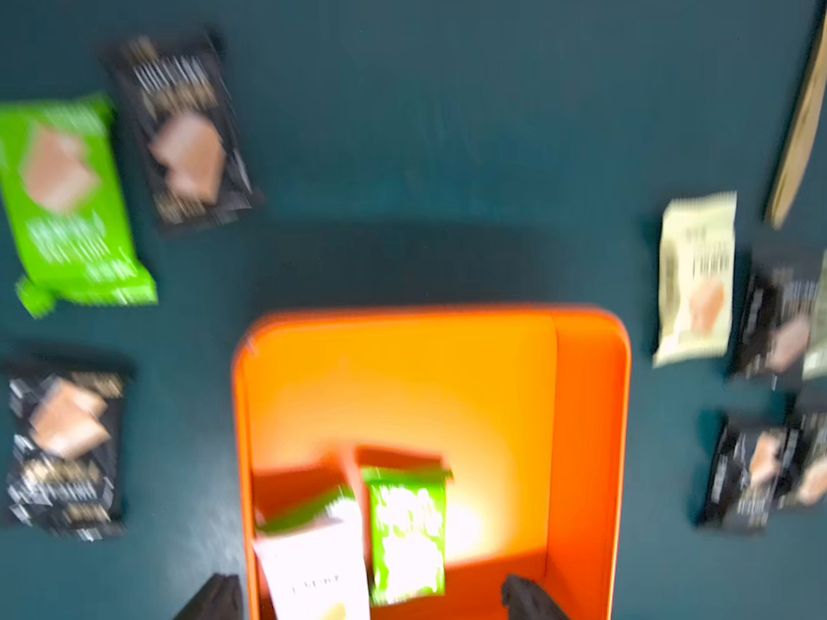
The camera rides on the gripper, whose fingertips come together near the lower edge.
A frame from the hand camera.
Query: Distance and direction, both horizontal and vertical, from the gripper's aim to the green packet near (x=50, y=139)?
Result: To line the gripper up with the green packet near (x=50, y=139), it should move 136 millimetres to the left and 89 millimetres up.
Query: Still short of the black cookie packet near (x=67, y=401) after the jaws advance 200 millimetres straight ahead?
Result: No.
Query: Is the black cookie packet near (x=67, y=401) left or right of the gripper, and by how much?
Result: The off-center distance of the black cookie packet near (x=67, y=401) from the gripper centerline is 137 millimetres to the left.
